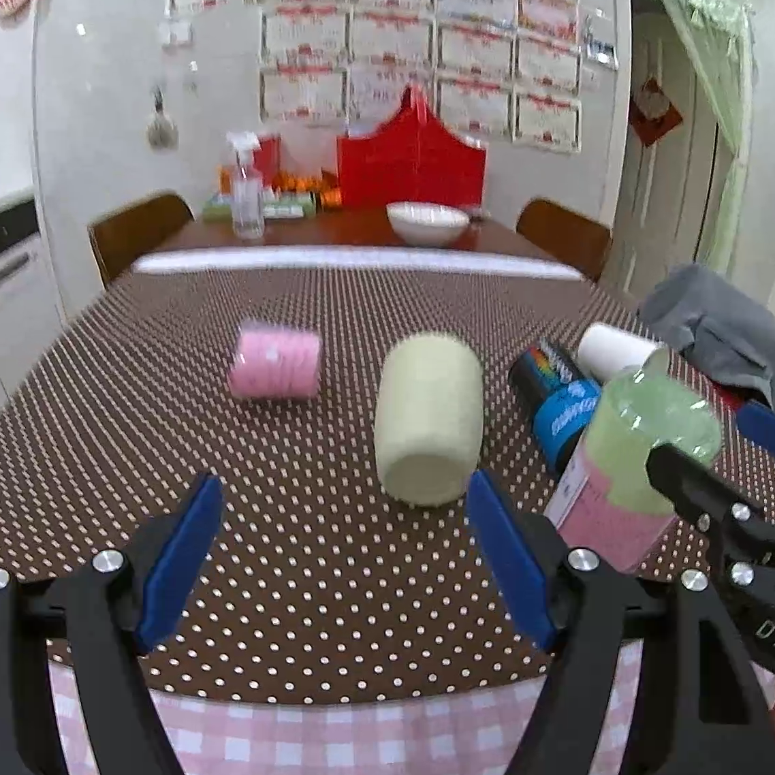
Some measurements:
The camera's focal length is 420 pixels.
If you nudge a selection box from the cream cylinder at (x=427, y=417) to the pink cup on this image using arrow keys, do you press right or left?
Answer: left
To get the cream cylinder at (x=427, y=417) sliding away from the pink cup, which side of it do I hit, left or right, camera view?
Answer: left
